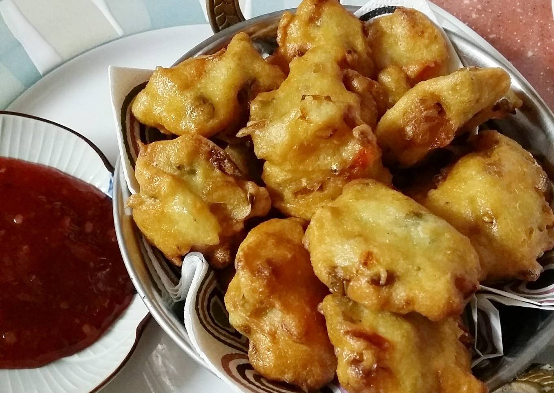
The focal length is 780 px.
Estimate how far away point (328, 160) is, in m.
0.304
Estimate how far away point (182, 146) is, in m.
0.309
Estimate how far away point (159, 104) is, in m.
0.327
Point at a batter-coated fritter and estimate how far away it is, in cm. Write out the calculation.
Location: (391, 252)
Endpoints: (311, 219), (474, 289)
Size in the image = sqrt((474 - 311)^2 + (289 - 219)^2) = 177 px
Physical size: about 6.2 cm
Distance = focal length * physical size / size in the image = 780 * 6.2 / 177 = 27.3 cm
